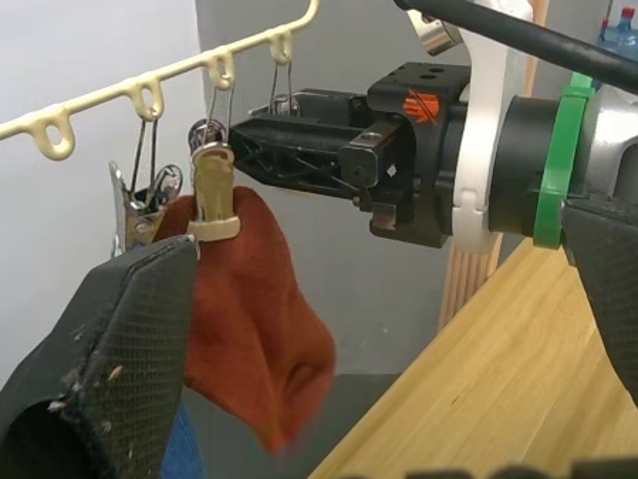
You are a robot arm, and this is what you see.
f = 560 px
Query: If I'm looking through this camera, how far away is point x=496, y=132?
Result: 17.3 centimeters
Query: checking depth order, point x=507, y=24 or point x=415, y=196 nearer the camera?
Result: point x=507, y=24
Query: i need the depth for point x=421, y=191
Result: 19.3 centimeters
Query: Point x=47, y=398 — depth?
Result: 6.3 centimeters
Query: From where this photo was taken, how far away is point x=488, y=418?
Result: 38.2 centimeters
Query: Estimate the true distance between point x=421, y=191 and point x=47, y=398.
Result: 15.0 centimeters
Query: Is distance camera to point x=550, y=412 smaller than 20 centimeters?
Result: no
